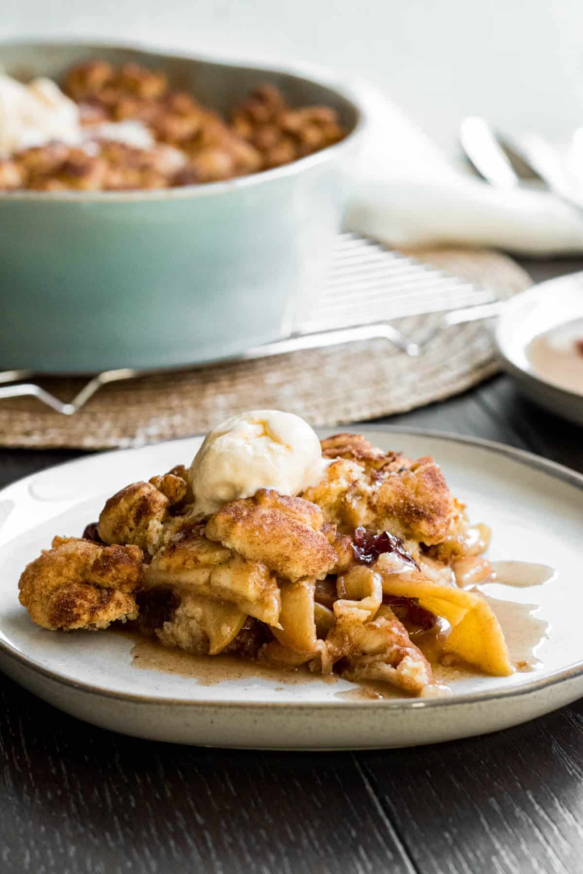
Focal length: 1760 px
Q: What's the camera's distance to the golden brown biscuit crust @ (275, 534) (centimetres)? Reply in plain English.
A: That's 60.2 cm.
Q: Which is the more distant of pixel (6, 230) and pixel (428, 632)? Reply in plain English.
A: Pixel (6, 230) is more distant.
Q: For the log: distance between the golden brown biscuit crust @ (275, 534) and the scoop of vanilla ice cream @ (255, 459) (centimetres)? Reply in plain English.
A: The distance is about 3.4 cm.
